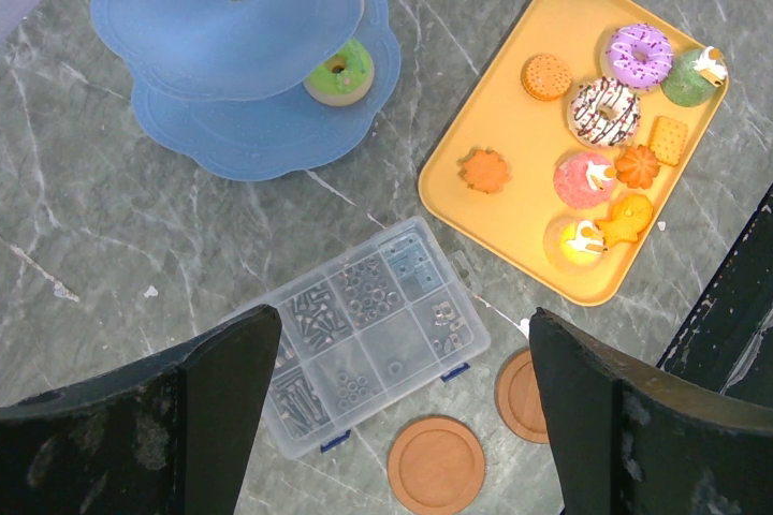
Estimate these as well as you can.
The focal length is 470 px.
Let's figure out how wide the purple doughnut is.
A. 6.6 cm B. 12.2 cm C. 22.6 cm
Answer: A
